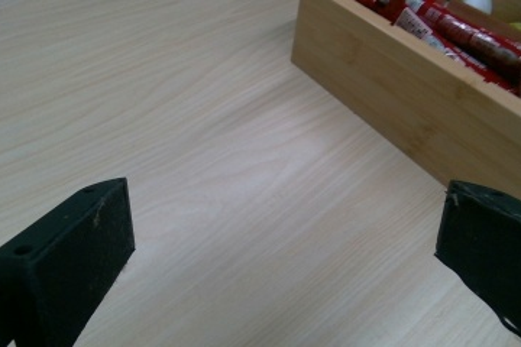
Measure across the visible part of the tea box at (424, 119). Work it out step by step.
True size ≈ 7.3 cm
Opposite edges: (405, 153), (458, 63)
Apparent size = √((458 - 405)² + (153 - 63)²) = 104 px
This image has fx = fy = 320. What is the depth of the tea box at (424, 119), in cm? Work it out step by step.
Depth = focal length × true size / apparent size = 320 × 7.3 / 104 = 22.5 cm
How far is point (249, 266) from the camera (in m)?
0.193
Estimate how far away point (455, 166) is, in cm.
21.5
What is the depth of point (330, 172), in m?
0.233
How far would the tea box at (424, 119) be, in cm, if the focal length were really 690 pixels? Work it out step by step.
Depth = focal length × true size / apparent size = 690 × 7.3 / 104 = 48.4 cm
